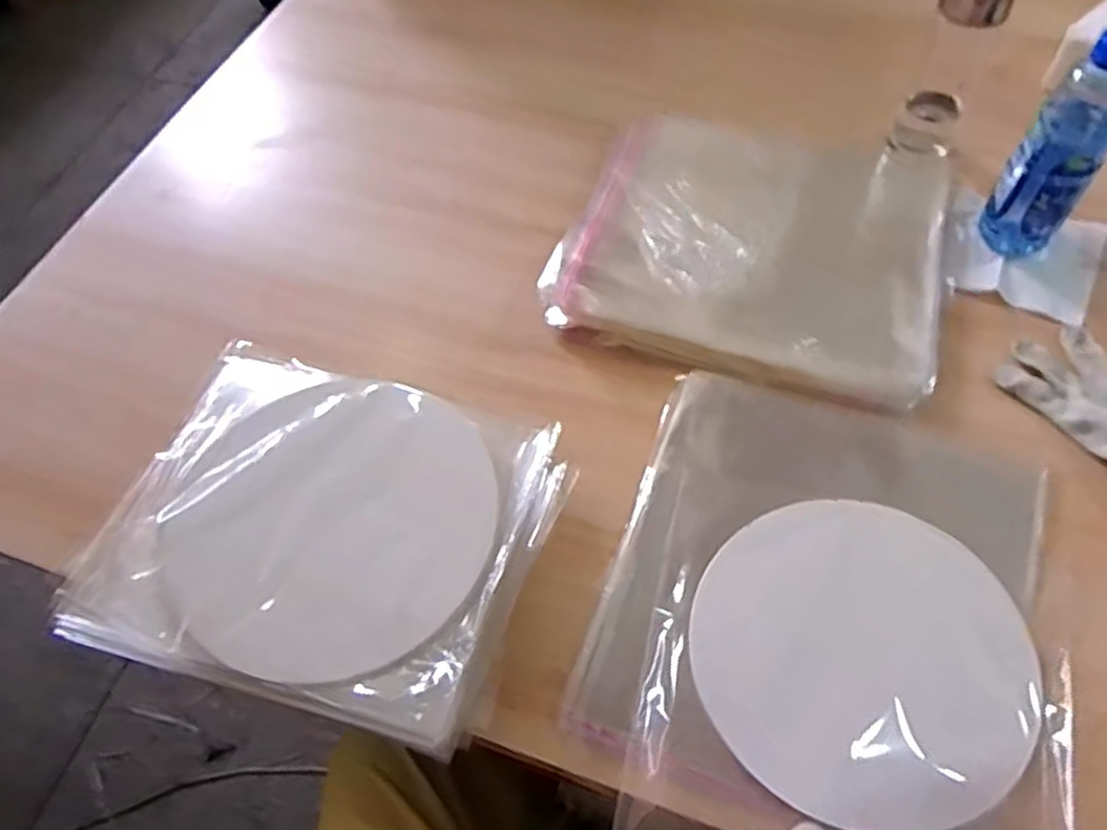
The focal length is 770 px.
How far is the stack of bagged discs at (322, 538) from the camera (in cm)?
58.3
